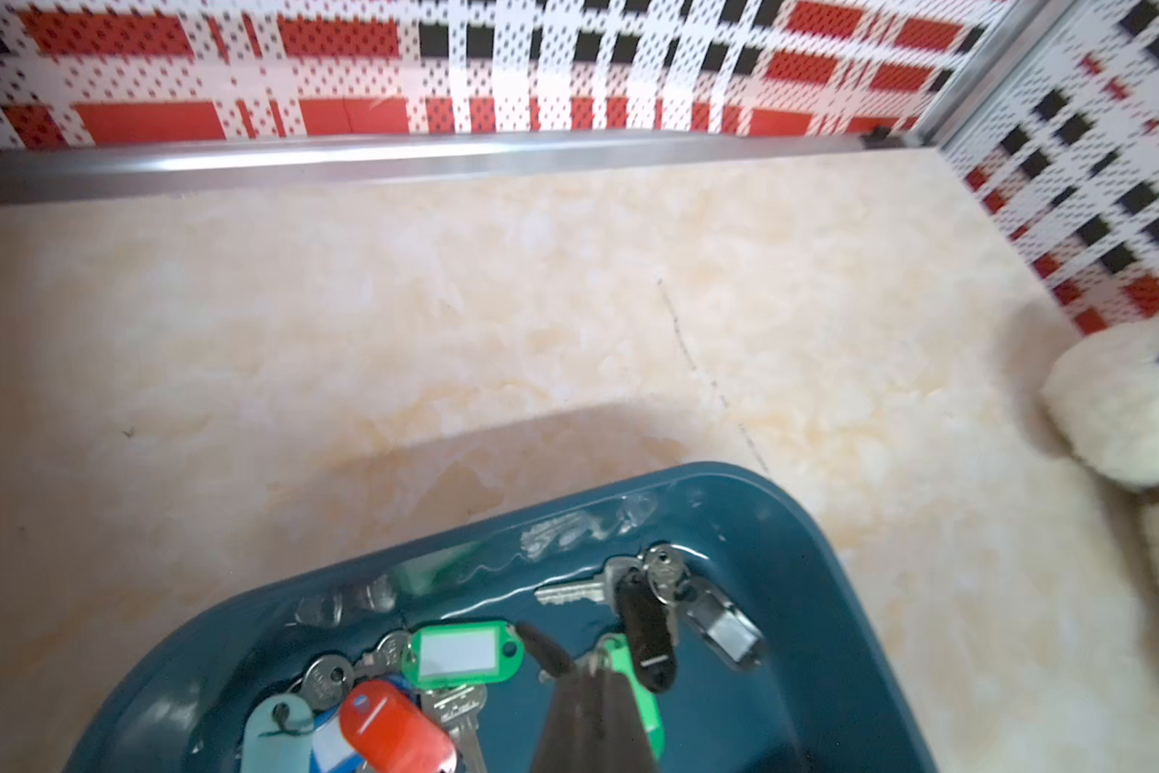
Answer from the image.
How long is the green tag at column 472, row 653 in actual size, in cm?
5
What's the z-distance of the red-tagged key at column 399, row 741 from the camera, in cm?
18
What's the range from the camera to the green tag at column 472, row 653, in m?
0.20
